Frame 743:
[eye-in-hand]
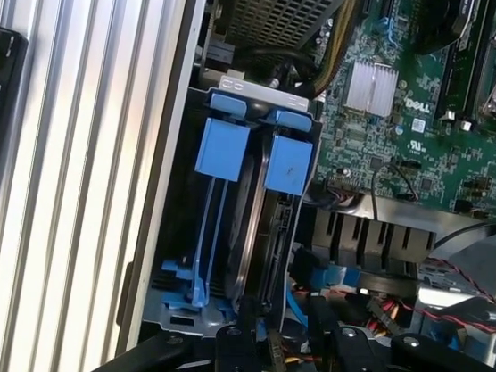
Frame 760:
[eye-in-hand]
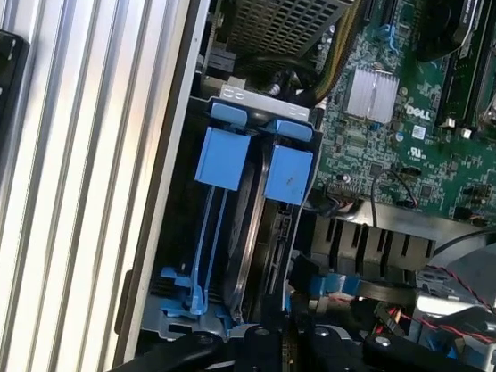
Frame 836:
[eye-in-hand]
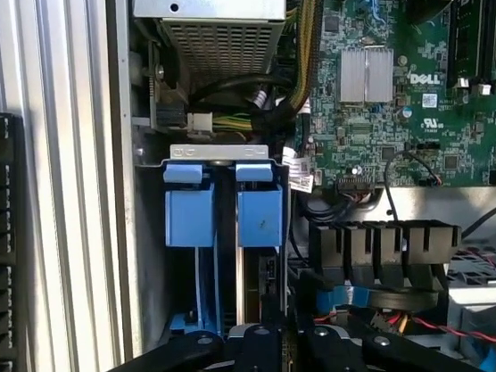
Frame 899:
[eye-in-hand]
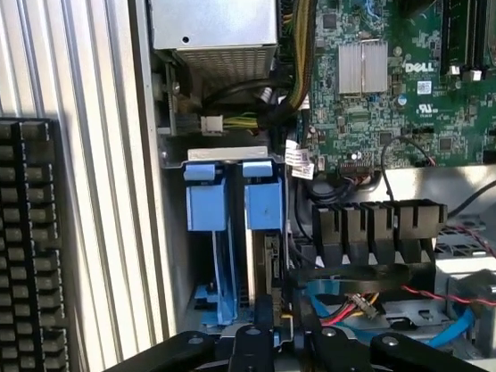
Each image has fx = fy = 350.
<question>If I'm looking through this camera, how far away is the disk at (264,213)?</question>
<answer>Looks like 0.203 m.</answer>
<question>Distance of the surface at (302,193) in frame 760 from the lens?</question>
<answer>Looks like 0.175 m.</answer>
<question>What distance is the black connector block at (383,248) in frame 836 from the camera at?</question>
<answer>The camera is 0.234 m from the black connector block at (383,248) in frame 836.</answer>
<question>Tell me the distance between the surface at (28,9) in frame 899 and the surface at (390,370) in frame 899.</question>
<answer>0.412 m or so.</answer>
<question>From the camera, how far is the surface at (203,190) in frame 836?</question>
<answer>Estimated at 0.163 m.</answer>
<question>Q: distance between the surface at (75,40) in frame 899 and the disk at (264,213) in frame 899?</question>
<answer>That's roughly 0.275 m.</answer>
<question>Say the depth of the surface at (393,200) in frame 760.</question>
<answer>It's about 0.336 m away.</answer>
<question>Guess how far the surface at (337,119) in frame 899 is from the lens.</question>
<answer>Estimated at 0.329 m.</answer>
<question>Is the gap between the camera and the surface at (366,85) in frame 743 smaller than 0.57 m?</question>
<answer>yes</answer>
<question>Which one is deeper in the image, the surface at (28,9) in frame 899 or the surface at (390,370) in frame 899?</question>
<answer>The surface at (28,9) in frame 899 is further away.</answer>
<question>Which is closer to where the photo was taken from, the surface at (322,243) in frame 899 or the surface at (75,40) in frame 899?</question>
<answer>The nearer one is the surface at (322,243) in frame 899.</answer>
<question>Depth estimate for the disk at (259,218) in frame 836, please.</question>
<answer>I'd say 0.164 m.</answer>
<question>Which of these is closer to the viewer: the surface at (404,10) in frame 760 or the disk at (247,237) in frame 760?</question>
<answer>Looks like the disk at (247,237) in frame 760.</answer>
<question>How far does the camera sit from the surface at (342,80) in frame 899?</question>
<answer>Approximately 0.315 m.</answer>
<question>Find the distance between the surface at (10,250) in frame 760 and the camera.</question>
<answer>0.303 m from the camera.</answer>
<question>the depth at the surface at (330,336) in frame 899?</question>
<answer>About 0.104 m from the camera.</answer>
